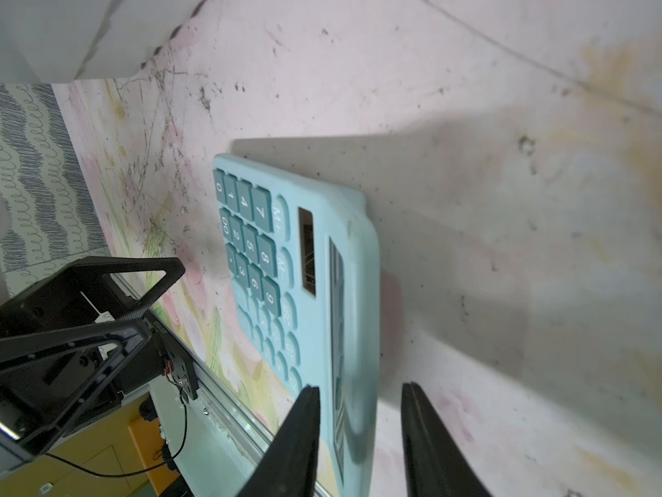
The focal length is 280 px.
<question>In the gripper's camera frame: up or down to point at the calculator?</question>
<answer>up</answer>
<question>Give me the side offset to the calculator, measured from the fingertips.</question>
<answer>left 0.023 metres</answer>
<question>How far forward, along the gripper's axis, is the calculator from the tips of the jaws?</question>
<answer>approximately 0.035 metres</answer>
